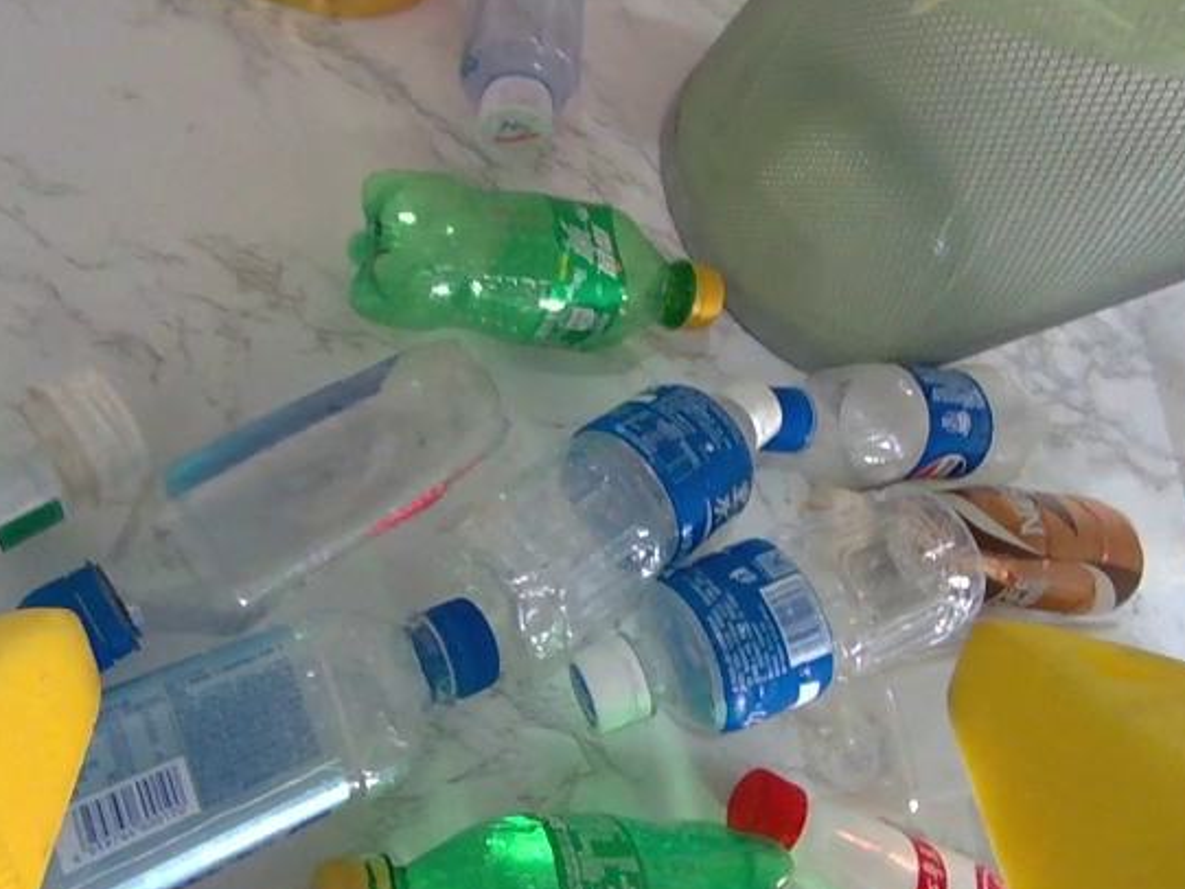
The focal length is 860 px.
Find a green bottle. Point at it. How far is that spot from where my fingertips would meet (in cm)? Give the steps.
Where the fingertips would meet: at (522, 660), depth ≈ 9.5 cm
Green bottle: at (524, 266), depth ≈ 32.5 cm
Ahead = object depth - fingertip depth = 32.5 - 9.5 = 23.0 cm
Right of the fingertips ≈ 0.3 cm
Down from the fingertips ≈ -7.8 cm
Distance = √(ahead² + right² + down²) = √(23.0² + 0.3² + (-7.8)²) = 24.3 cm
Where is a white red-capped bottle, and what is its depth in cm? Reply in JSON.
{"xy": [870, 872], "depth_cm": 32.1}
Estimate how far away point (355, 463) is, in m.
0.29
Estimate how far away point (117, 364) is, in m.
0.30
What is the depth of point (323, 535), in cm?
27.2
